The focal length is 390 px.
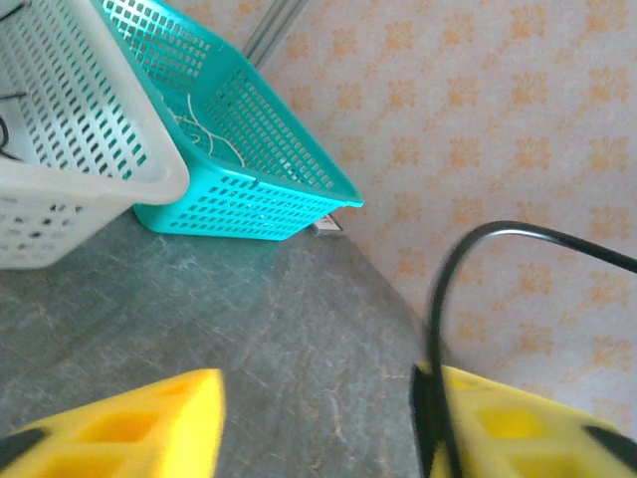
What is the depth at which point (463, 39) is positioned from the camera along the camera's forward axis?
59.8cm

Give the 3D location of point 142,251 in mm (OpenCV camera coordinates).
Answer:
(-138, 9, 314)

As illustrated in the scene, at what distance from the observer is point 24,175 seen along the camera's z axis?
0.148 meters

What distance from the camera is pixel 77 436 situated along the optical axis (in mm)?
63

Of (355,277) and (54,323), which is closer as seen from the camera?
(54,323)

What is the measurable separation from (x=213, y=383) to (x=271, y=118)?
48.9 cm

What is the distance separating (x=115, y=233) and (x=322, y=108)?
1.631ft

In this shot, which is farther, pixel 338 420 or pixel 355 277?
pixel 355 277

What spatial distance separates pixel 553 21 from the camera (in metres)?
0.546

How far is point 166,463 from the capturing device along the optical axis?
0.062m

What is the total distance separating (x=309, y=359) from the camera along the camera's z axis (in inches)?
14.10

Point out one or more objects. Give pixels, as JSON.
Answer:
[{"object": "black cable", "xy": [436, 309]}, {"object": "teal basket", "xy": [269, 170]}]

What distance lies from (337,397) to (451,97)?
494 millimetres

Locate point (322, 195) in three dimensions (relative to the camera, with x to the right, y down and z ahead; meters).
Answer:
(0.009, -0.042, 0.370)

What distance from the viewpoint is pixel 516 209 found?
592 millimetres

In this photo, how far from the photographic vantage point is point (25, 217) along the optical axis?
184mm

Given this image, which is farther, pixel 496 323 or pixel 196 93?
pixel 496 323
